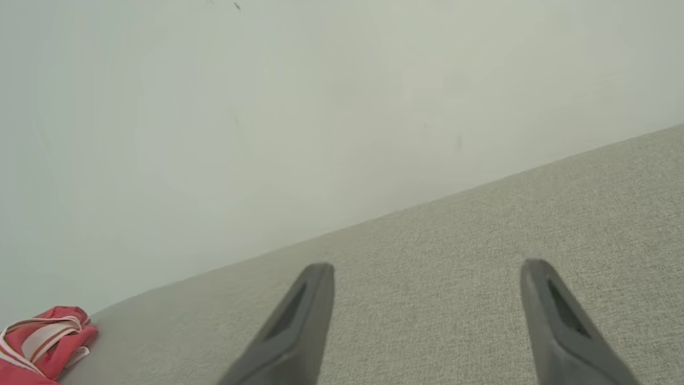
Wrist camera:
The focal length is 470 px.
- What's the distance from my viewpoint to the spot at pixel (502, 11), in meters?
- approximately 0.529 m
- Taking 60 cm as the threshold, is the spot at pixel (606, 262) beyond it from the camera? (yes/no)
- no
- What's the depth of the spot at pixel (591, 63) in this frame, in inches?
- approximately 20.3 in
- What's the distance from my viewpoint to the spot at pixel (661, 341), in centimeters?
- approximately 18.1 cm
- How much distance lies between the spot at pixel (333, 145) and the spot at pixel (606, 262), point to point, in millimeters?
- approximately 457 mm
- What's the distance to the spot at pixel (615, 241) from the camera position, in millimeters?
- approximately 255 mm
